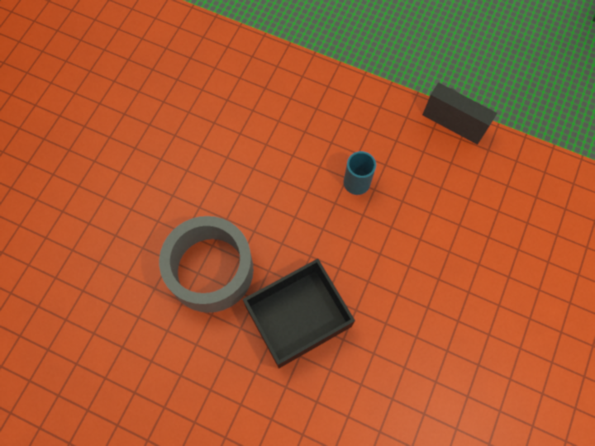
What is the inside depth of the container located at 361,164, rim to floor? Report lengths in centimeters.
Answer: 4.6 centimeters
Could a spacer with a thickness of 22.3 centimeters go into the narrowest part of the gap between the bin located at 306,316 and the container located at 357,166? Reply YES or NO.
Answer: NO
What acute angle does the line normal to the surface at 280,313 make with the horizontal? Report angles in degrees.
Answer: 90 deg
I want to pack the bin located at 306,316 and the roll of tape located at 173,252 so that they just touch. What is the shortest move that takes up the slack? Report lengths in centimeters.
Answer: 1.0 centimeters
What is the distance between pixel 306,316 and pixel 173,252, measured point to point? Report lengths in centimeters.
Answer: 16.5 centimeters
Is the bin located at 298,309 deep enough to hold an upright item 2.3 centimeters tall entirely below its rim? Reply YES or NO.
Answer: YES
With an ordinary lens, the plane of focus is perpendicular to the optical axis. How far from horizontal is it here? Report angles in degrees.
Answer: 20 deg
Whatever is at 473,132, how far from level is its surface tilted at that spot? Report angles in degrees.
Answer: 90 deg
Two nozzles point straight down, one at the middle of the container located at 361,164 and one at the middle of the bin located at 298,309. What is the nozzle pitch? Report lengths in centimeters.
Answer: 18.1 centimeters
